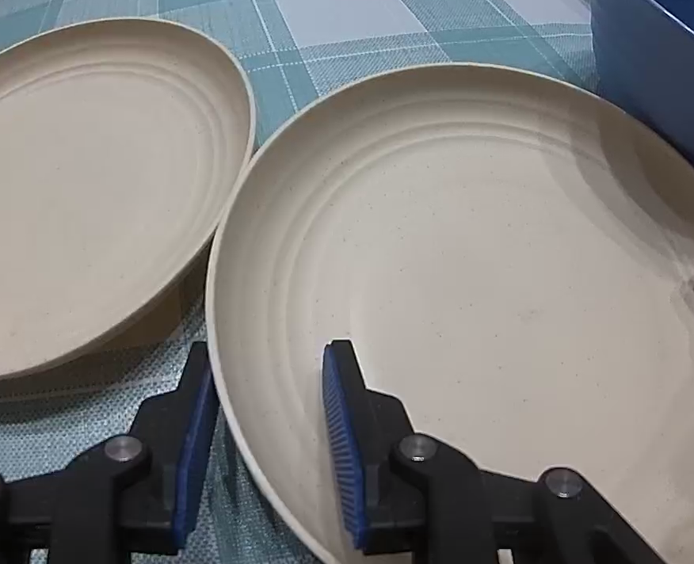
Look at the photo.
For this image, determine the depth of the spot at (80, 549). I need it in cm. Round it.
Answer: 5 cm
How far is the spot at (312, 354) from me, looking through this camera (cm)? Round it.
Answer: 14 cm
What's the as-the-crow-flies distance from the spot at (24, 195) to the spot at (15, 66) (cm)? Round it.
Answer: 9 cm
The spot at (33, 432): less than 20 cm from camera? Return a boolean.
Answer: True
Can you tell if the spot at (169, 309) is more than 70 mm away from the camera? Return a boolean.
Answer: True
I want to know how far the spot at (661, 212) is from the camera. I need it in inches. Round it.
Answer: 7 in
